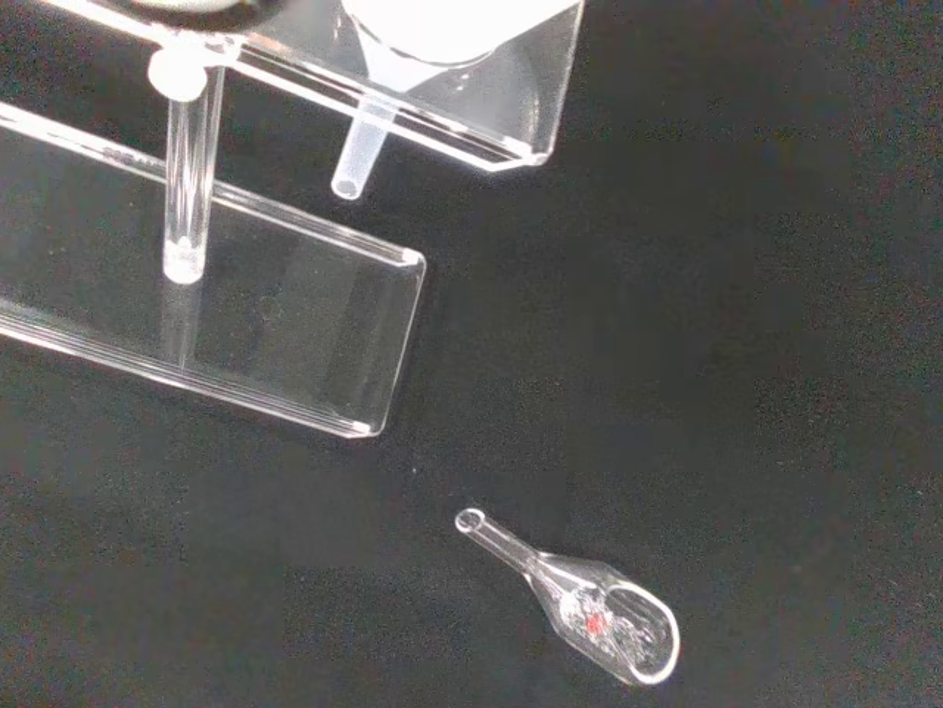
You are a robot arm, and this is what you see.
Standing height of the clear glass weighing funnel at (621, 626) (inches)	0.7
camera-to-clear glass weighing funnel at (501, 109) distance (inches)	9.3
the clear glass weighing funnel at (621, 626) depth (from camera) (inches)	15.0
